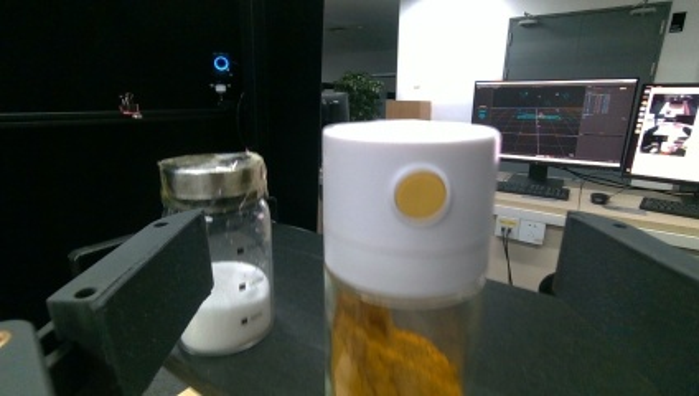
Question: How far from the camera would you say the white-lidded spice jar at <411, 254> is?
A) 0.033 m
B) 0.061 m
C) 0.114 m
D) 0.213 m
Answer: C

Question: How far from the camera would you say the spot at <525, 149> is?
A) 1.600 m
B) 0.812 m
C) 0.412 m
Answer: A

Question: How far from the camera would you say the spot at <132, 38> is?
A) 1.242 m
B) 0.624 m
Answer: A

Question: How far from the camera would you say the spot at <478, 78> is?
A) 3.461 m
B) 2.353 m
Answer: A

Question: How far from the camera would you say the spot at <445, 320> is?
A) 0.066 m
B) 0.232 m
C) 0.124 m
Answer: C

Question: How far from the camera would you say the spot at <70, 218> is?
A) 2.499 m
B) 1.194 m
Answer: B

